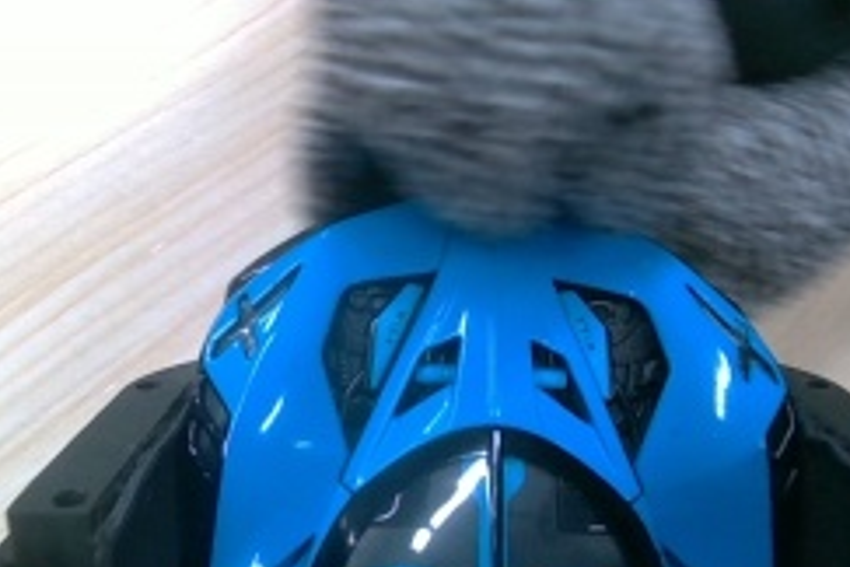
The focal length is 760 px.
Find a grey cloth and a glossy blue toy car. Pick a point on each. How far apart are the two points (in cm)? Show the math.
Grey cloth: at (536, 99), depth: about 8.2 cm
Glossy blue toy car: at (494, 428), depth: about 7.1 cm
Offset in the image plane: about 3.5 cm
Depth offset = 8.2 - 7.1 = 1.1 cm
Distance = sqrt(offset in the image plane^2 + depth offset^2) = sqrt(3.5^2 + 1.1^2) = 3.7 cm
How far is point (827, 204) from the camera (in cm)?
10.4
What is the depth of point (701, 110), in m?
0.09
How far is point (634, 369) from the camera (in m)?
0.07
